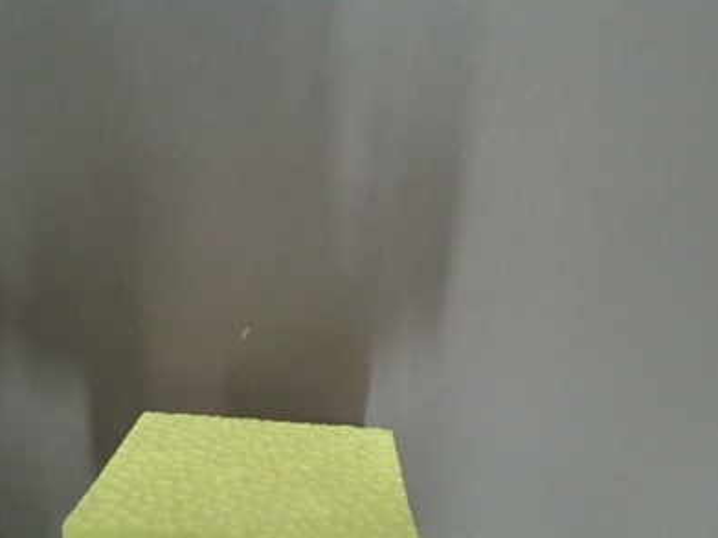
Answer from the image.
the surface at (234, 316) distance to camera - 0.18 m
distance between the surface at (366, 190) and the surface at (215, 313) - 0.05 m
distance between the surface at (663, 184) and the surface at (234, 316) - 0.11 m
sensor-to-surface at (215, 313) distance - 0.18 m
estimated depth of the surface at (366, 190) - 0.18 m
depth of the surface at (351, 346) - 0.19 m
